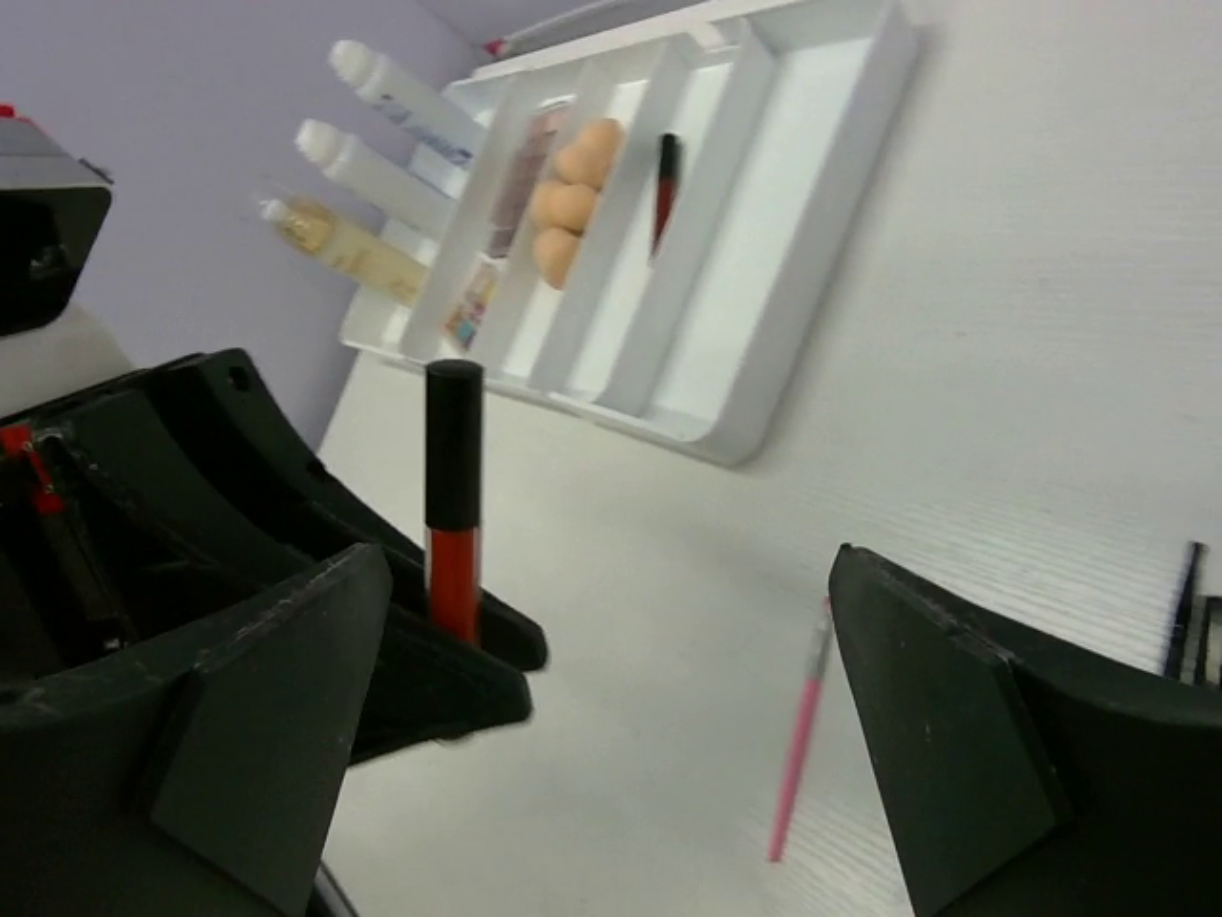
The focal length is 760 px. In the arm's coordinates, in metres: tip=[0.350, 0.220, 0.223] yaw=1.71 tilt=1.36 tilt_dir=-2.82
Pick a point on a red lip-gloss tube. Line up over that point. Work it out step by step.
Red lip-gloss tube: pixel (451, 381)
Going straight down, the gripper lands at: (967, 684)
Gap right in the picture ≈ -0.024 m
Gap up in the picture ≈ 0.039 m
Picture right, in the arm's axes = (cos(yaw), sin(yaw)) = (cos(1.71), sin(1.71)) = (-0.139, 0.990)
Picture up, in the arm's axes = (-sin(yaw), cos(yaw)) = (-0.990, -0.139)
Move = gap right · picture right + gap up · picture up = -0.024 · (-0.139, 0.990) + 0.039 · (-0.990, -0.139) = (-0.035, -0.029) m
Goal = tip + move = (0.350, 0.220) + (-0.035, -0.029) = (0.315, 0.191) m
Distance to move = √((-0.035)² + (-0.029)²) = 0.045 m
Lined up before the move (within 0.02 m)? 0.045 ≥ 0.02, so no
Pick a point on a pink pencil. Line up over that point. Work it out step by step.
Pink pencil: pixel (795, 763)
Going straight down, the gripper lands at: (967, 684)
Gap right in the picture ≈ -0.079 m
Gap up in the picture ≈ -0.027 m
Picture right, in the arm's axes = (cos(yaw), sin(yaw)) = (cos(1.71), sin(1.71)) = (-0.139, 0.990)
Picture up, in the arm's axes = (-sin(yaw), cos(yaw)) = (-0.990, -0.139)
Move = gap right · picture right + gap up · picture up = -0.079 · (-0.139, 0.990) + (-0.027) · (-0.990, -0.139) = (0.038, -0.074) m
Goal = tip + move = (0.350, 0.220) + (0.038, -0.074) = (0.388, 0.146) m
Distance to move = √(0.038² + (-0.074)²) = 0.083 m
Lined up before the move (within 0.02 m)? 0.083 ≥ 0.02, so no
